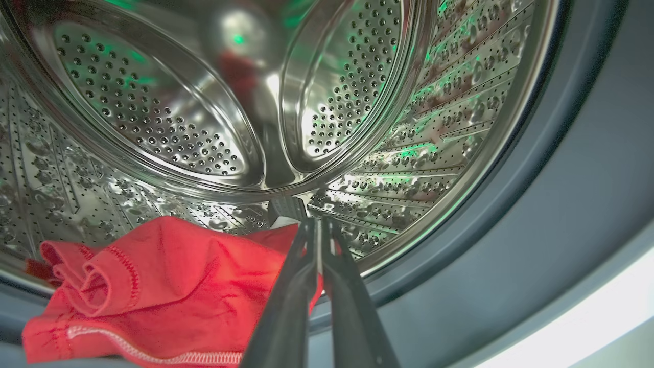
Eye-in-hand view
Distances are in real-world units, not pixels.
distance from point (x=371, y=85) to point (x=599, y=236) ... 33 centimeters.
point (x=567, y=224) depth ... 11 centimeters.
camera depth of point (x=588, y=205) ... 10 centimeters.
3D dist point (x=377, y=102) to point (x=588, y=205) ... 33 centimeters.
